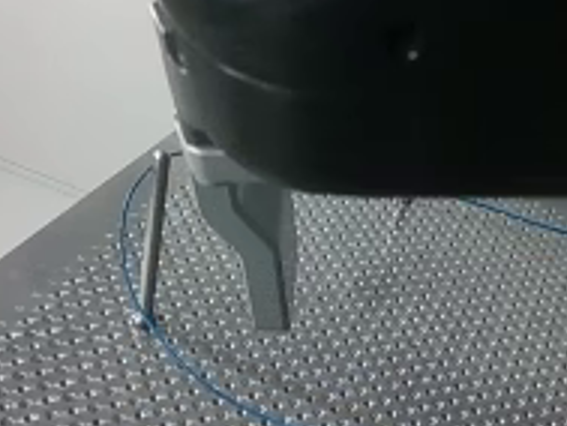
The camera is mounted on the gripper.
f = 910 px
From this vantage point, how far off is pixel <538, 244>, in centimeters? 93.2
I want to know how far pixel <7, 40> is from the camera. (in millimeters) 1892
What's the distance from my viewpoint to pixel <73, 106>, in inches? 74.7
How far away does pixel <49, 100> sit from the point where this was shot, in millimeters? 1917
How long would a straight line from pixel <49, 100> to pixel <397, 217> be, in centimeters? 116.9
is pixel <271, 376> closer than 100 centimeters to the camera Yes
